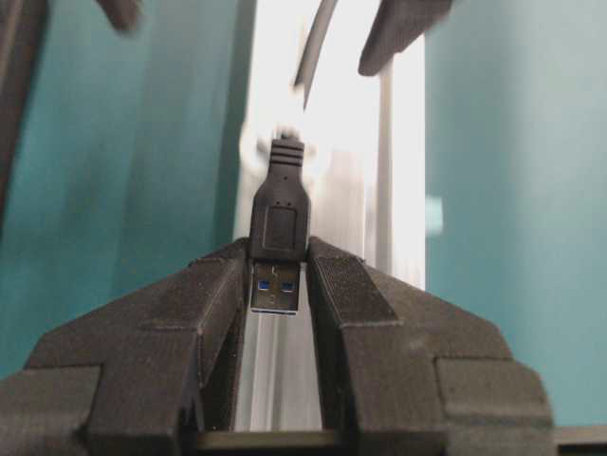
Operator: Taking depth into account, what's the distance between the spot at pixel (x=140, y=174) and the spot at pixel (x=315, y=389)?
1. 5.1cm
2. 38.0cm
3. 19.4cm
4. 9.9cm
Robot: 4
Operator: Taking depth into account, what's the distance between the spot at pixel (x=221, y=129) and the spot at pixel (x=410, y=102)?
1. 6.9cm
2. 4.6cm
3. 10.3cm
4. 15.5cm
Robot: 1
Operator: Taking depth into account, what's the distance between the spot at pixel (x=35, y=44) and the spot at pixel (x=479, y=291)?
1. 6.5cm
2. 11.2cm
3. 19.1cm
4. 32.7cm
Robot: 3
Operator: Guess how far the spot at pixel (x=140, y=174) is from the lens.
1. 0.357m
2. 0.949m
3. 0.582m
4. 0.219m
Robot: 4
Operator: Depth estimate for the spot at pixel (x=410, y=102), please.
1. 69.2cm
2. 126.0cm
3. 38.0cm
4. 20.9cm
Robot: 4
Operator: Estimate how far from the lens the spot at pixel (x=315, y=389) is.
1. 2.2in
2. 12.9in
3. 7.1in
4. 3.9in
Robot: 3
